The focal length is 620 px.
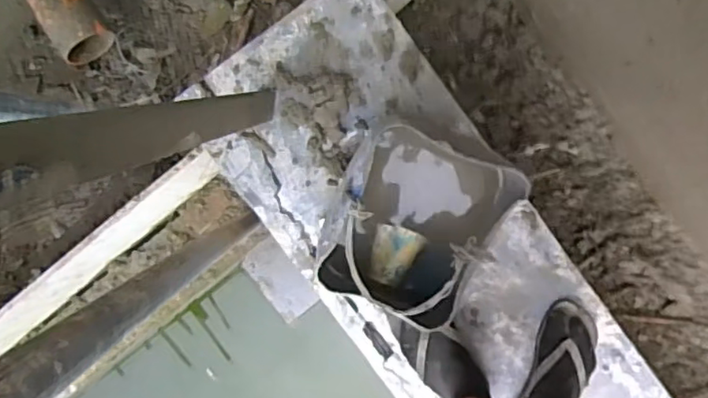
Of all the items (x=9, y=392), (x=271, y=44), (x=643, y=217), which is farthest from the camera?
(x=643, y=217)

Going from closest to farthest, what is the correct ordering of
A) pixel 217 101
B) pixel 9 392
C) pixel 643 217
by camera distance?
pixel 9 392 < pixel 217 101 < pixel 643 217

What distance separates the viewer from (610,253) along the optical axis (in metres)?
1.373

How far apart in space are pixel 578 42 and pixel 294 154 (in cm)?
54.1

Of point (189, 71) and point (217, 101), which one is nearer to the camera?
point (217, 101)

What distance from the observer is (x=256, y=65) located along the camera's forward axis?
1054mm

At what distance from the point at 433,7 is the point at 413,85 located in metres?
0.255

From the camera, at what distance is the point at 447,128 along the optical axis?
1069 mm

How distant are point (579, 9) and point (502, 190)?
1.061ft

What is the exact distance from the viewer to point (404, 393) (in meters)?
1.178

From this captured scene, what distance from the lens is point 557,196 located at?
1373 millimetres

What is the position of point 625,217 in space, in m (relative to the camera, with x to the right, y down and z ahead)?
(0.577, 0.037, 1.362)

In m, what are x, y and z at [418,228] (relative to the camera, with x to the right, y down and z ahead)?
(0.106, 0.047, 1.045)

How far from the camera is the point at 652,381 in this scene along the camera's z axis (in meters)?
1.187

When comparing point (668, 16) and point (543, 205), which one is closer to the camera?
point (668, 16)

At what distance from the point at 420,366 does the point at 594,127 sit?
62.2 centimetres

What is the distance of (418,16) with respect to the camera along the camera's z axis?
1.236m

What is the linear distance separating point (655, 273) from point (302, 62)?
887 mm

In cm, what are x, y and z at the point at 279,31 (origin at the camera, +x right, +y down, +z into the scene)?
(-13.2, -29.4, 105.2)

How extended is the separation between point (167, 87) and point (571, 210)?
0.945m

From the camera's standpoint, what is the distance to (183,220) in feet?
4.684

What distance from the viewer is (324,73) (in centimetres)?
105.9
